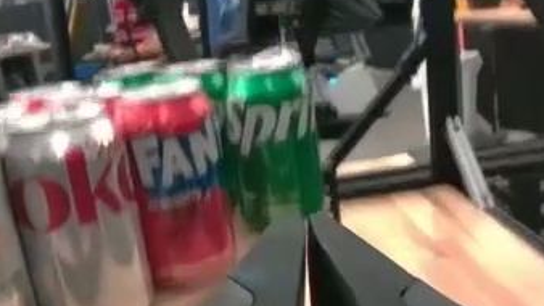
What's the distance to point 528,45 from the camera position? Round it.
132 in.
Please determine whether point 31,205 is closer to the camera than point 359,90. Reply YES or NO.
YES.
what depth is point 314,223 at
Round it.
4 in.
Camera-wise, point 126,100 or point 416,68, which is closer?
Point 126,100.
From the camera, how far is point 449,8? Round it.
30 in.
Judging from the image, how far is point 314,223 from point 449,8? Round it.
29 in.
